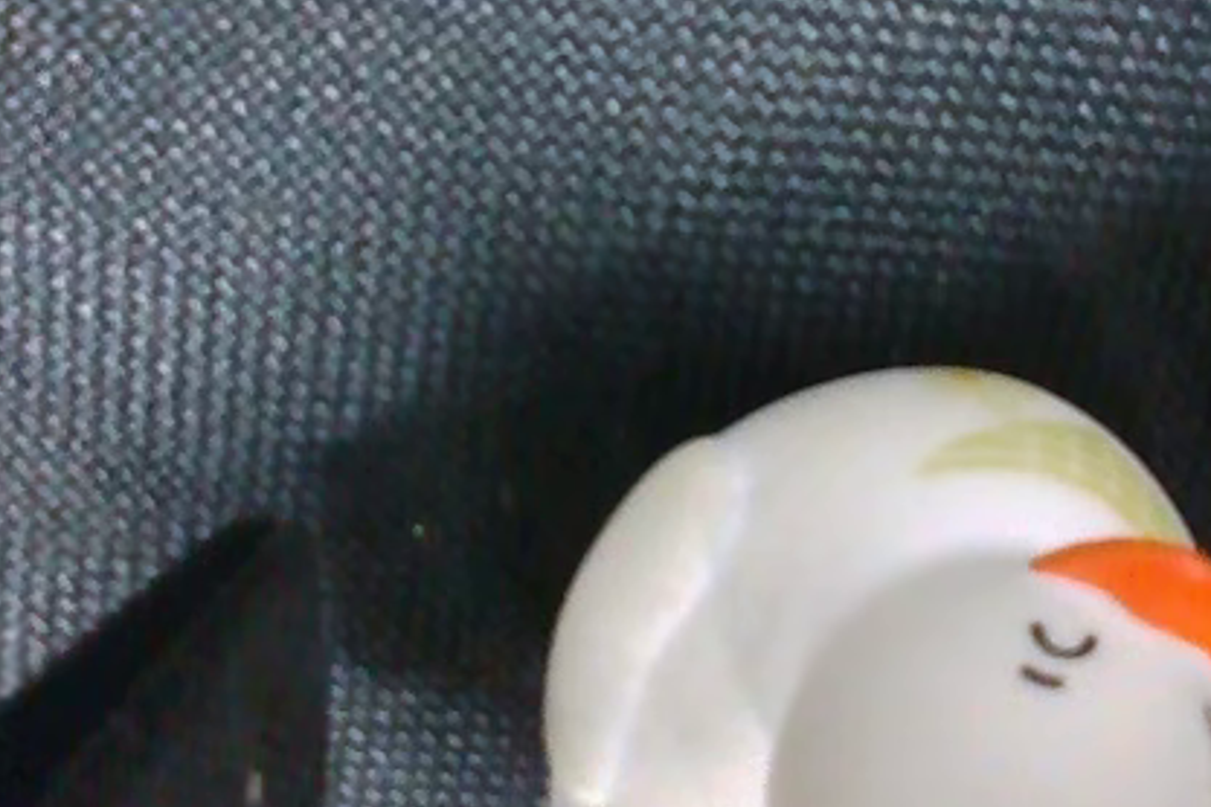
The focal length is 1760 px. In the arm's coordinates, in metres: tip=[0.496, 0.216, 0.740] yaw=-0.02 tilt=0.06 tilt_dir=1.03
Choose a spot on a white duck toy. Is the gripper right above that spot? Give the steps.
White duck toy: pixel (872, 660)
Going straight down, the gripper lands at: (837, 634)
Gap right in the image: about 0.001 m
Gap up in the image: about 0.011 m
Image right, in the arm's axes = (cos(yaw), sin(yaw)) = (cos(-0.02), sin(-0.02)) = (1.000, -0.020)
Image up, in the arm's axes = (-sin(yaw), cos(yaw)) = (0.020, 1.000)
Move = gap right * image right + gap up * image up = 0.001 * (1.000, -0.020) + 0.011 * (0.020, 1.000) = (0.001, 0.011) m
Target = tip + move = (0.496, 0.216) + (0.001, 0.011) = (0.497, 0.227) m
Length of the move = sqrt(0.001^2 + 0.011^2) = 0.011 m
Lined up (within 0.02 m)? 0.011 < 0.02, so yes
